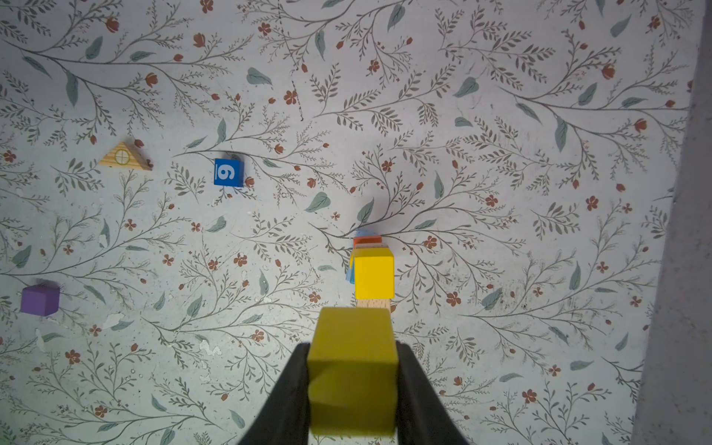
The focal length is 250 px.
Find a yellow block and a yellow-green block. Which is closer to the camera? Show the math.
Yellow block: at (374, 263), depth ≈ 17.9 cm
Yellow-green block: at (352, 360), depth ≈ 8.2 cm
Comparison: 8.2 < 17.9
Closer to the camera: yellow-green block
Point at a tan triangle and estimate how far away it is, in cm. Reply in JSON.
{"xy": [124, 158], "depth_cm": 29.7}
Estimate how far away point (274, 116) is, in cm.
30.8
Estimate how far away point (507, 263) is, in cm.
32.0
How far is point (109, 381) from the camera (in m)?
0.329
